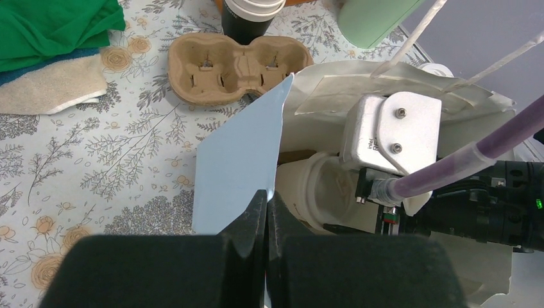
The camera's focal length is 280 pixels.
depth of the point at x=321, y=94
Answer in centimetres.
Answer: 18.7 centimetres
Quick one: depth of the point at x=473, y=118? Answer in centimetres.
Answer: 20.9 centimetres
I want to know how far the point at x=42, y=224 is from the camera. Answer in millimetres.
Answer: 327 millimetres
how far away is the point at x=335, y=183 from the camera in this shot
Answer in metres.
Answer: 0.290 metres
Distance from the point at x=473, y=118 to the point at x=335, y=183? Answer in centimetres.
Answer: 13.2 centimetres
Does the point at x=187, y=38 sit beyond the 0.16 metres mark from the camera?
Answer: yes
